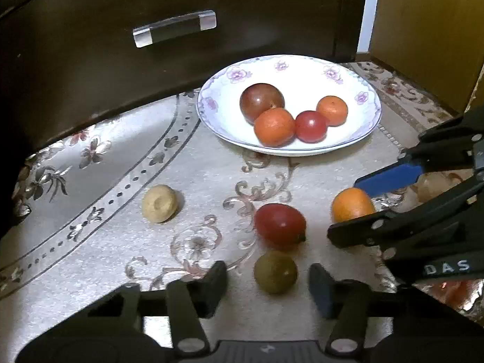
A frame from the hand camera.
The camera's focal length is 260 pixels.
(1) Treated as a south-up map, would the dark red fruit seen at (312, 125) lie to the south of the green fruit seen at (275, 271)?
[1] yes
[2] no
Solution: [1]
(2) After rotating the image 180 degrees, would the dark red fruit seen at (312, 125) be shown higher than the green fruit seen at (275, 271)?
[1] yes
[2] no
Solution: [2]
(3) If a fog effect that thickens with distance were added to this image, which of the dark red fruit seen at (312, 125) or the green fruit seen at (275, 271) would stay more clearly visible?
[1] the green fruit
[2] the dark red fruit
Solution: [1]
